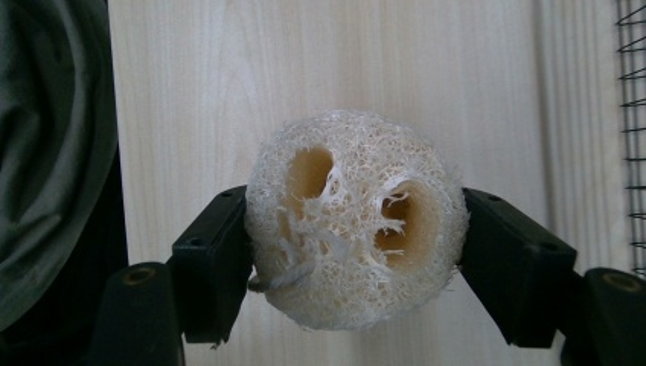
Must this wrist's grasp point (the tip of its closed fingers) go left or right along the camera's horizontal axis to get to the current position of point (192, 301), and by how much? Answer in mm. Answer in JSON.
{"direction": "left", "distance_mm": 36}

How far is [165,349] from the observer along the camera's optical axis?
48mm

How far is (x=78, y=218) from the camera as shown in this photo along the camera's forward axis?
26.2 centimetres

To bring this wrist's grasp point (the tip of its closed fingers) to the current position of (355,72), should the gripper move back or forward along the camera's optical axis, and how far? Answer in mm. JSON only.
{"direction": "forward", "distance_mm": 60}

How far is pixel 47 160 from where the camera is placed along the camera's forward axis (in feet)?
0.831

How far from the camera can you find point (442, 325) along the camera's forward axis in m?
0.170

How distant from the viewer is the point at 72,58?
256 mm

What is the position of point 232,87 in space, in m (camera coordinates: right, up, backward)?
(-0.049, 0.051, -0.179)

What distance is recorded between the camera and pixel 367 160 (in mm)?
77

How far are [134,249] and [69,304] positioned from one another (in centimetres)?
15.0

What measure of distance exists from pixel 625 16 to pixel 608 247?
0.370ft

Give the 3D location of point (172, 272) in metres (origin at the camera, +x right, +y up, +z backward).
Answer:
(-0.030, -0.018, -0.067)

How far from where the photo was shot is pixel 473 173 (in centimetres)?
16.8

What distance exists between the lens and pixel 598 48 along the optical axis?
16.1 cm

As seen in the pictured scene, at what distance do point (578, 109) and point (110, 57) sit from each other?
0.326 metres

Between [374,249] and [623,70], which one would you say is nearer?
[374,249]

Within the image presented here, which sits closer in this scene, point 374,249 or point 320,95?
point 374,249

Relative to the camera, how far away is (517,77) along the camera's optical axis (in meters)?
0.165

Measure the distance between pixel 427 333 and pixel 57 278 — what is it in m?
0.286

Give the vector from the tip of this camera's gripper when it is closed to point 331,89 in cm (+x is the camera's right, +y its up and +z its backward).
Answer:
(-0.4, 5.5, -6.1)

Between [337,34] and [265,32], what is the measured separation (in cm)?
3.8

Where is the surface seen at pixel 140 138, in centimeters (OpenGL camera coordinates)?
(-10.1, 2.5, -18.4)

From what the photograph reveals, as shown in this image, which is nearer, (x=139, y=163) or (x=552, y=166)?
(x=552, y=166)

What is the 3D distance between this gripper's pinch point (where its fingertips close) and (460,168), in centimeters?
8.4

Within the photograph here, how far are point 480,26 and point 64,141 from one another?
294mm
